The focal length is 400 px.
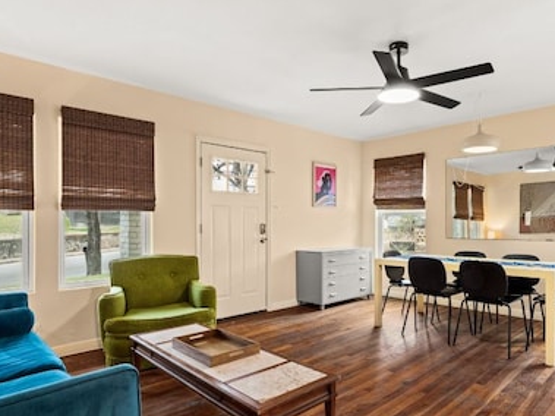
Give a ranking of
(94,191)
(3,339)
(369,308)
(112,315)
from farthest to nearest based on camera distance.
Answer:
1. (369,308)
2. (94,191)
3. (112,315)
4. (3,339)

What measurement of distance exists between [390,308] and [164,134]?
136 inches

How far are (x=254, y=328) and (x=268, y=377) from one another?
7.83 feet

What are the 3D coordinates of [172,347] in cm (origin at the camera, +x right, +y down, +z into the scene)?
(-60, 83, 240)

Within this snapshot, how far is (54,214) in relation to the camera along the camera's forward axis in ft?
12.1

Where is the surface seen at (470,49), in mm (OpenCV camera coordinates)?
(1490, -1213, 2955)

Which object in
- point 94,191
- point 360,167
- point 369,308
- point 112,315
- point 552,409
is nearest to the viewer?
point 552,409

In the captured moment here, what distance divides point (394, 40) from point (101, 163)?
9.02 ft

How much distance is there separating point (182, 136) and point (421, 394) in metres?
3.38

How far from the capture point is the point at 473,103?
4.24 m

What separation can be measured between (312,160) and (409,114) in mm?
1484

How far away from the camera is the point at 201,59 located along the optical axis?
3446mm

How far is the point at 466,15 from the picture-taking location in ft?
8.21

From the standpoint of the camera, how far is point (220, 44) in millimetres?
3153

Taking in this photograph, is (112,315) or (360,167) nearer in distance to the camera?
(112,315)

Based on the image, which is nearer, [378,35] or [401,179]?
[378,35]

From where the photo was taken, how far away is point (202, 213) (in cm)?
458

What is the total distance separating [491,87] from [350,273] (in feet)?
9.50

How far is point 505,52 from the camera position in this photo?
298 centimetres

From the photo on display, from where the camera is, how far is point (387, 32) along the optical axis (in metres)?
2.78

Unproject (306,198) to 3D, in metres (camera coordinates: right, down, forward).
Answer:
(0.44, -0.12, 5.57)

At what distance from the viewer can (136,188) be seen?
4.06m

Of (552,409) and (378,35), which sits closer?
(552,409)
